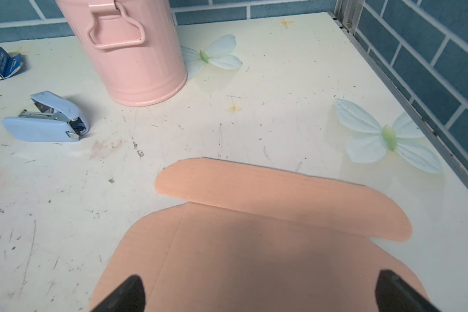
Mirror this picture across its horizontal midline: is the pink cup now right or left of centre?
left
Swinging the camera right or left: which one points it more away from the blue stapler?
right
